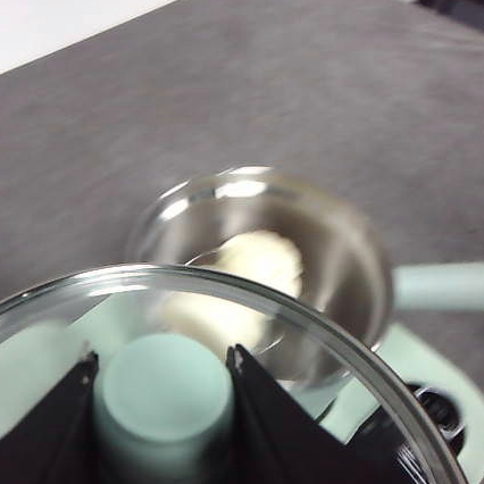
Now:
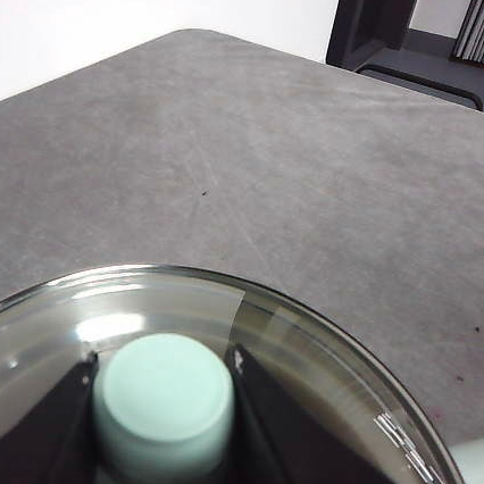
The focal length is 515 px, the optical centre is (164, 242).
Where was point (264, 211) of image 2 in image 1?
[331, 131]
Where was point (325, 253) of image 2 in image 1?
[372, 167]
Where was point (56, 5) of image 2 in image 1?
out of view
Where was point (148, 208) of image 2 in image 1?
[242, 120]
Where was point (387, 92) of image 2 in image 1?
[458, 35]
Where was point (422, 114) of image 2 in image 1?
[483, 58]
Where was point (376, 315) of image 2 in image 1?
[400, 213]
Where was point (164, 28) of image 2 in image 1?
out of view
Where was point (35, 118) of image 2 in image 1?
[157, 38]
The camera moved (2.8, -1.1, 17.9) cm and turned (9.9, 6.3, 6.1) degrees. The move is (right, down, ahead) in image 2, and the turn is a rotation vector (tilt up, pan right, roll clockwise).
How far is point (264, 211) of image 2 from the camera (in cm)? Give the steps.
Match in image 1: (331, 131)
Lens distortion: small
Without the rotation = (331, 131) rotated by (-9.9, -6.3, -6.1) degrees = (260, 210)
Parallax in x = 260 - 264 = -4 px, too small to triangulate
Estimated depth: about 46.9 cm
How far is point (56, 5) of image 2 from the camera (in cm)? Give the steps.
Match in image 1: out of view, so can't triangulate
Estimated depth: about 61.2 cm
